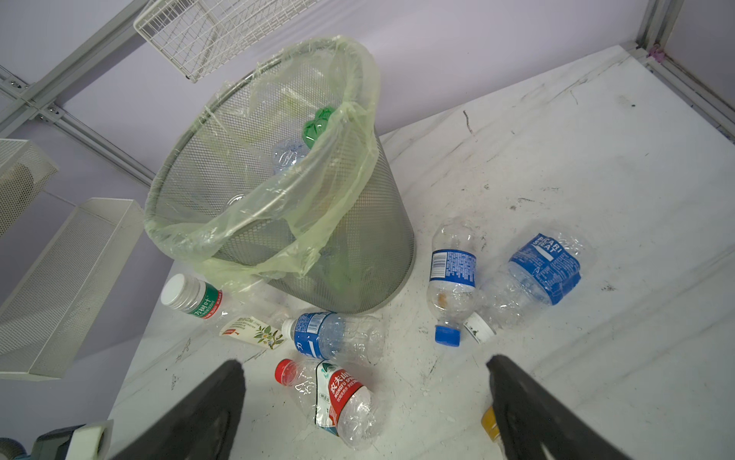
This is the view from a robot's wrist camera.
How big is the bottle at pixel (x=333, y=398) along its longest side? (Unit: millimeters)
163 mm
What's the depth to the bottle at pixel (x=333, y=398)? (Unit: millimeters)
315 mm
